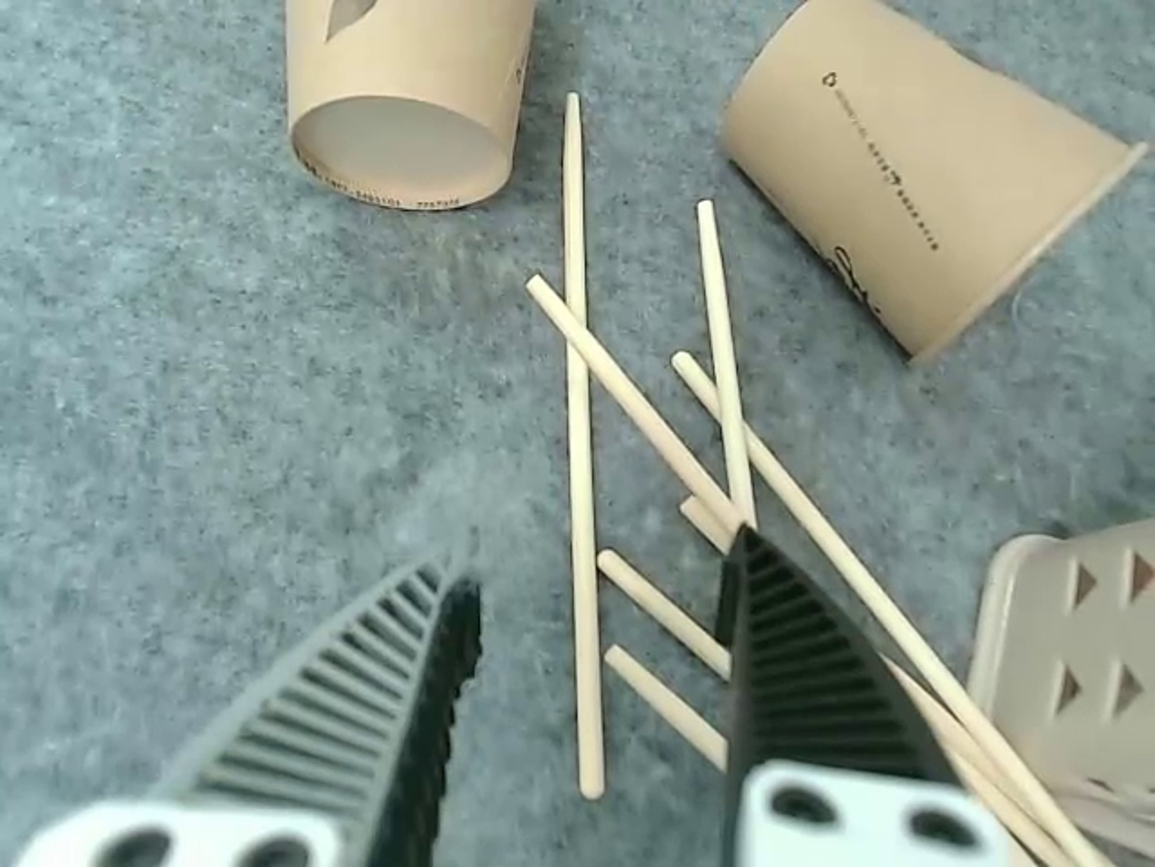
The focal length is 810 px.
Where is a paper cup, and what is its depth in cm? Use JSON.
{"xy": [403, 85], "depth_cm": 17.6}
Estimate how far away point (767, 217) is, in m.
0.24
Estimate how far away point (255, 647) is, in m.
0.18
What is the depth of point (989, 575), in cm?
21.2
